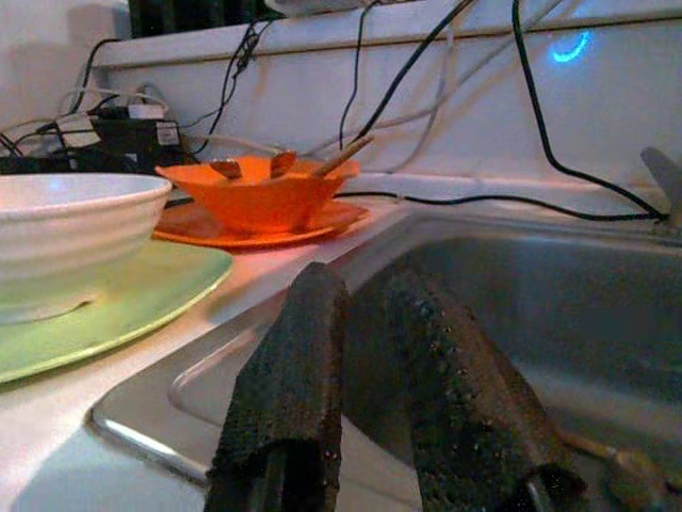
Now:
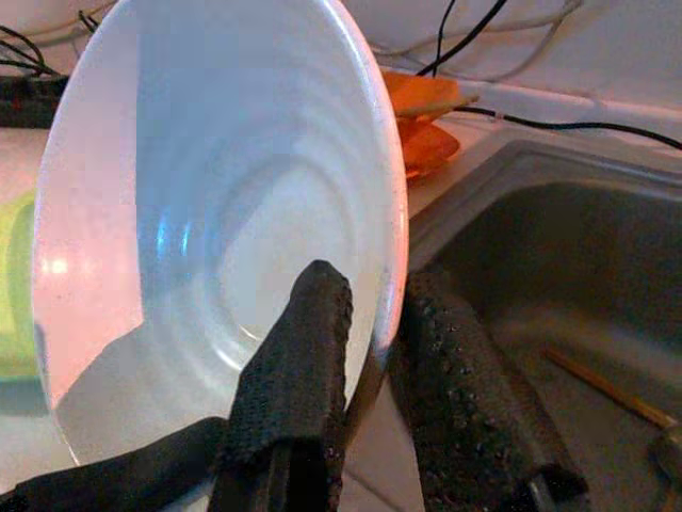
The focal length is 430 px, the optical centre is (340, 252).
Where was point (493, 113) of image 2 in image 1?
[395, 195]
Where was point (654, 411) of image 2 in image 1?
[594, 443]
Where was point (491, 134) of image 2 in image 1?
[395, 210]
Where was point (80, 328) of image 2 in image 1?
out of view
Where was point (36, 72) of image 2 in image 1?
out of view
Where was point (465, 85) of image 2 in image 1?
[367, 177]
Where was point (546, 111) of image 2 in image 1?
[438, 190]
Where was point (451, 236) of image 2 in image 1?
[371, 272]
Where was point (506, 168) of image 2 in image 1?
[413, 228]
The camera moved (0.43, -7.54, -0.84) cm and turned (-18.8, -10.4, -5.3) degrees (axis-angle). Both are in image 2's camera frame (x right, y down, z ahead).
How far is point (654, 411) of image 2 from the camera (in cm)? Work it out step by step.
Match in image 1: (594, 443)
Lens distortion: small
Without the rotation = (594, 443) rotated by (18.8, 10.4, 5.3) degrees = (666, 330)
Shift in y = 330 - 411 = -81 px
Pixels from centre = 330 - 252 = 78 px
Depth = (focal length * move down - pixels from centre * move ahead) / shift = (430 * (-7.54) - 78 * (-0.84)) / (-81) = (-3242.2 - (-65.52)) / (-81) = -3176.68 / (-81) = 39.2 cm
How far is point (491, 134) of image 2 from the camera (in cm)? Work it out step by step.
Match in image 1: (395, 210)
Lens distortion: small
Without the rotation = (395, 210) rotated by (18.8, 10.4, 5.3) degrees = (498, 62)
Shift in y = 62 - 134 = -72 px
Pixels from centre = 62 - 252 = -190 px
Depth = (focal length * move down - pixels from centre * move ahead) / shift = (430 * (-7.54) - (-190) * (-0.84)) / (-72) = (-3242.2 - 159.6) / (-72) = -3401.8 / (-72) = 47.2 cm
